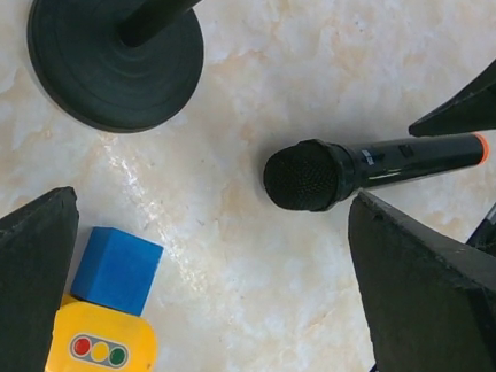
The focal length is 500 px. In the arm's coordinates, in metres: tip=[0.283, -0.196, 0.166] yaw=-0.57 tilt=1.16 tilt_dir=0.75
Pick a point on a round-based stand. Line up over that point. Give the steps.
Round-based stand: pixel (123, 87)
Where the gripper would land: (74, 226)
Error right in the image ≈ 0.019 m
Error up in the image ≈ 0.078 m
Image right, in the arm's axes = (cos(yaw), sin(yaw)) = (cos(-0.57), sin(-0.57)) = (0.842, -0.540)
Image up, in the arm's axes = (-sin(yaw), cos(yaw)) = (0.540, 0.842)
Move = error right × image right + error up × image up = 0.019 × (0.842, -0.540) + 0.078 × (0.540, 0.842) = (0.058, 0.055) m
Target = tip + move = (0.283, -0.196) + (0.058, 0.055) = (0.341, -0.141) m
Distance to move = √(0.058² + 0.055²) = 0.080 m
Lined up to begin with (within 0.02 m)? 0.080 ≥ 0.02, so no
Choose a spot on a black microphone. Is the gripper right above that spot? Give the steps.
Black microphone: pixel (316, 171)
Where the gripper would land: (74, 226)
Error right in the image ≈ 0.143 m
Error up in the image ≈ 0.036 m
Image right, in the arm's axes = (cos(yaw), sin(yaw)) = (cos(-0.57), sin(-0.57)) = (0.842, -0.540)
Image up, in the arm's axes = (-sin(yaw), cos(yaw)) = (0.540, 0.842)
Move = error right × image right + error up × image up = 0.143 × (0.842, -0.540) + 0.036 × (0.540, 0.842) = (0.140, -0.047) m
Target = tip + move = (0.283, -0.196) + (0.140, -0.047) = (0.423, -0.243) m
Distance to move = √(0.140² + (-0.047)²) = 0.148 m
Lined up (within 0.02 m)? 0.148 ≥ 0.02, so no
